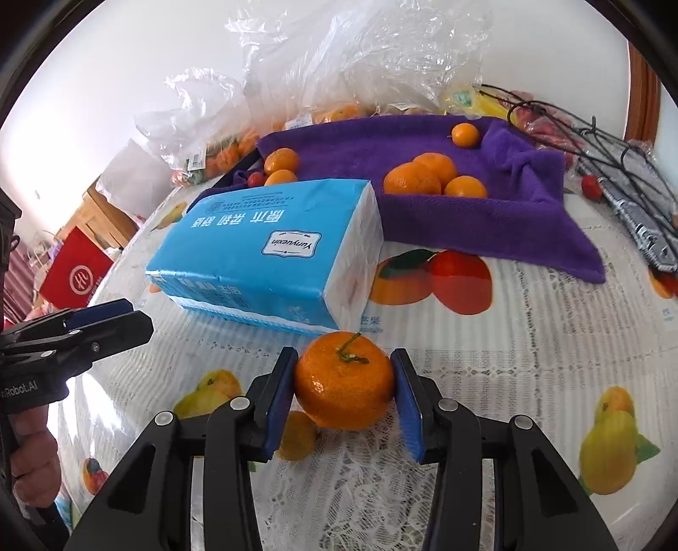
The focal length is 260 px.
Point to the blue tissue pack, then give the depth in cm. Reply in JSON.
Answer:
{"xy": [276, 250], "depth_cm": 11.8}

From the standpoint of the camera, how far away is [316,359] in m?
0.10

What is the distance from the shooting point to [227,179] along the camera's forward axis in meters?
0.28

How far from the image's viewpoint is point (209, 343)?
0.17m

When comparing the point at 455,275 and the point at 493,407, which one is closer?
the point at 493,407

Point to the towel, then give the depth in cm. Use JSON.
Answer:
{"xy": [466, 204], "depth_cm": 14.5}

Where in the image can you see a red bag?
[76,276]

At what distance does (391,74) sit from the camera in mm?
241

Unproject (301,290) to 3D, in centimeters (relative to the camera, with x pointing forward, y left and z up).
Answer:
(10.6, 1.7, -0.1)

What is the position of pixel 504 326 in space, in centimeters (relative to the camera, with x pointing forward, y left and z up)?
(12.7, -9.1, -2.2)

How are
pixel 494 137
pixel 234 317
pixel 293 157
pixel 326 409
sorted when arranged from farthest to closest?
pixel 293 157
pixel 494 137
pixel 234 317
pixel 326 409

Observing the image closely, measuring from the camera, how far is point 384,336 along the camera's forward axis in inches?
5.67

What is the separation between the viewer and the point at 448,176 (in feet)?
0.61

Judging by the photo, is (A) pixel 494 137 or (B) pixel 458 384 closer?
(B) pixel 458 384

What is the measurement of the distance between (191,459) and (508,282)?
0.18 metres

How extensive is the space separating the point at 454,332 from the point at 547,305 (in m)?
0.07

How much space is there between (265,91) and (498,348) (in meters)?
0.39

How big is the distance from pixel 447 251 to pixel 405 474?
5.54 inches

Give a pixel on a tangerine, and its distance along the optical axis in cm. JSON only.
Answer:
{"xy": [343, 380], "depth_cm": 9.3}

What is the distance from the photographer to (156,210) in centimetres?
39.8

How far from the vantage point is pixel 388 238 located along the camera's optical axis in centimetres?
18.7
